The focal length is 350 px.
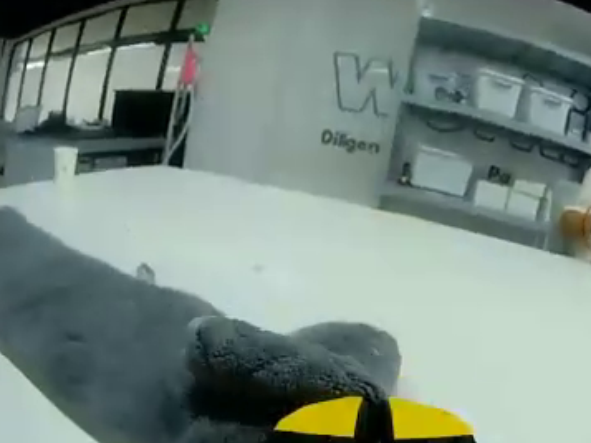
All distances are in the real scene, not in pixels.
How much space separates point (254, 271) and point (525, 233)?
2523mm

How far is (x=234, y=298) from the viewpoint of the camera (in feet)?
1.168

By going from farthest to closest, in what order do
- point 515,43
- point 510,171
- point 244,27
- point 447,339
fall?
point 244,27 → point 510,171 → point 515,43 → point 447,339

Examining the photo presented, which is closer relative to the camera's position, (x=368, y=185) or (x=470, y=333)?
(x=470, y=333)

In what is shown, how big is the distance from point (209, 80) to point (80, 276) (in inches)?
107.92

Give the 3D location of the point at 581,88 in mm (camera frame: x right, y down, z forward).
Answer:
(2129, -1094, 1887)

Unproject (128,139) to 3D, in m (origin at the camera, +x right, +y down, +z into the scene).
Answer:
(-1.282, -0.614, 2.389)

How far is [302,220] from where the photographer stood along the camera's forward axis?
0.724 m

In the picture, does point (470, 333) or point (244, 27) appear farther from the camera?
point (244, 27)

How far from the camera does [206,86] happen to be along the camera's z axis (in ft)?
8.889

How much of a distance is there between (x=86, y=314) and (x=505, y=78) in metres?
2.073

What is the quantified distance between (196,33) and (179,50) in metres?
0.260

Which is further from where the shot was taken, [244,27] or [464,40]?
[244,27]

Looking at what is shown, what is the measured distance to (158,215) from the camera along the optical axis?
60.2 cm

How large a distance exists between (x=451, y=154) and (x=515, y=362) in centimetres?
196.9

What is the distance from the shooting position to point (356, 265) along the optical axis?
0.509 meters

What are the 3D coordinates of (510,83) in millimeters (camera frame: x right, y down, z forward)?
(1159, -804, 1582)

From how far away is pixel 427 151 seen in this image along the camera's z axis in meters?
2.055

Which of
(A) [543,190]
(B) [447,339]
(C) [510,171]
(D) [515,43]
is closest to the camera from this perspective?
(B) [447,339]

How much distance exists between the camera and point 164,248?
45.9cm

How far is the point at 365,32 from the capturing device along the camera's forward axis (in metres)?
2.390

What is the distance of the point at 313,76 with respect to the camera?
2.557 metres

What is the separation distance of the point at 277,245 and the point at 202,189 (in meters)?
0.415
